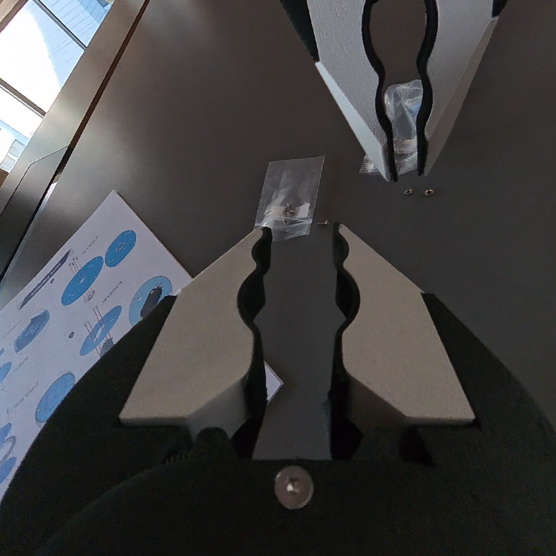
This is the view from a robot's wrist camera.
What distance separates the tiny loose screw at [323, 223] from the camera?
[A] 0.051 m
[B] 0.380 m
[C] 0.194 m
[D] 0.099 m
[C] 0.194 m
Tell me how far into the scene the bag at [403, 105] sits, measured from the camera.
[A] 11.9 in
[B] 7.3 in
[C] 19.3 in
[B] 7.3 in
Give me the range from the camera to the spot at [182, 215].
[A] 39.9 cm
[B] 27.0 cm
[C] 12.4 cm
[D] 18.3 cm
[B] 27.0 cm
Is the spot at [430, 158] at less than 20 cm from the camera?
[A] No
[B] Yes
[B] Yes
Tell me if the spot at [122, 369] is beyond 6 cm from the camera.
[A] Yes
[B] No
[A] Yes
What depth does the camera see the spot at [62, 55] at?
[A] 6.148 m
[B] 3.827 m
[B] 3.827 m
